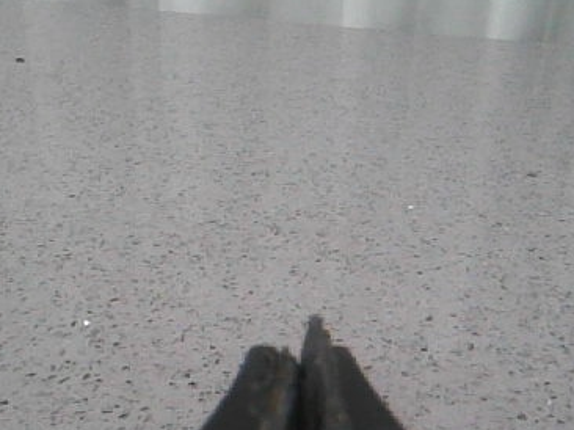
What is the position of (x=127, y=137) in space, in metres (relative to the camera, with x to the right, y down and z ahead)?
(-0.087, -0.042, 0.422)

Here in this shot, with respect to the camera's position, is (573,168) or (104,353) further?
(573,168)

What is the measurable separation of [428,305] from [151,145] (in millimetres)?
196

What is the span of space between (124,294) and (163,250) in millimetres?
36

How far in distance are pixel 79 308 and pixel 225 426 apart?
188 mm

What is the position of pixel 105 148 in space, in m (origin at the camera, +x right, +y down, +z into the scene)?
(-0.095, -0.035, 0.406)

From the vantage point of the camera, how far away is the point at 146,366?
241mm

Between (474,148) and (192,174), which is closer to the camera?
(192,174)

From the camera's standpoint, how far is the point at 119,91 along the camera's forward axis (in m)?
0.499

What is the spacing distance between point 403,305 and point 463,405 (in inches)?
2.21

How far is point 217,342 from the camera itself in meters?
0.254

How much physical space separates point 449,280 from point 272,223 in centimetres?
8.2

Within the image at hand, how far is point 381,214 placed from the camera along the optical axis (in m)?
0.350

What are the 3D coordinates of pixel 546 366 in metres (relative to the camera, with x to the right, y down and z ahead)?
(0.085, 0.050, 0.251)

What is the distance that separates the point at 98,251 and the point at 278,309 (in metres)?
0.081

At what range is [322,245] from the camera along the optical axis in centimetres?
31.9

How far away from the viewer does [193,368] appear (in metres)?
0.241

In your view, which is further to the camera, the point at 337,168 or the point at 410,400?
the point at 337,168

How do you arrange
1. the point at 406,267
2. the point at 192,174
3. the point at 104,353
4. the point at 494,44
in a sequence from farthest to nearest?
the point at 494,44
the point at 192,174
the point at 406,267
the point at 104,353

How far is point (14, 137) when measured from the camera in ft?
1.354

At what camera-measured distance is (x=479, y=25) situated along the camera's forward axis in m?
0.714

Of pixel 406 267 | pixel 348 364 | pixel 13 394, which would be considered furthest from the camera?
pixel 406 267

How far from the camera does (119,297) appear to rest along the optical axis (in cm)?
27.5
